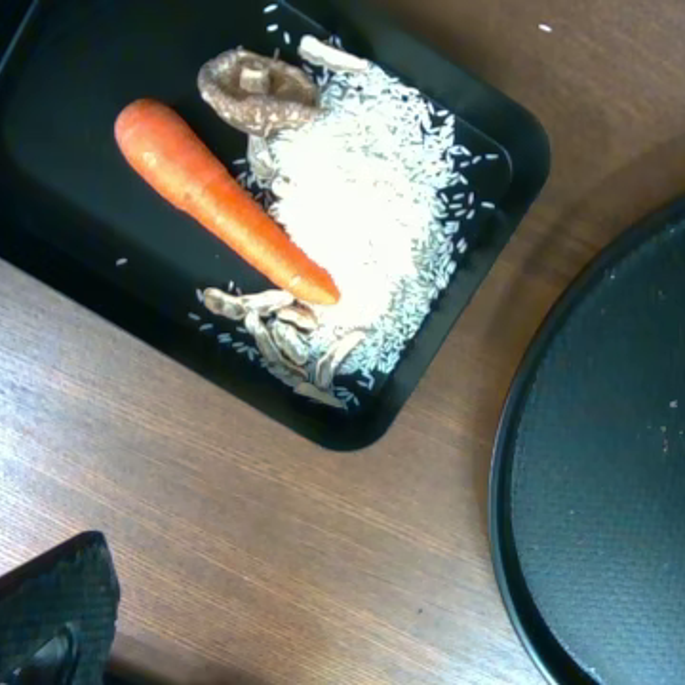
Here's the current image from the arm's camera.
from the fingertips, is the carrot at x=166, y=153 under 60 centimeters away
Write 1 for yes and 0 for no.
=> 1
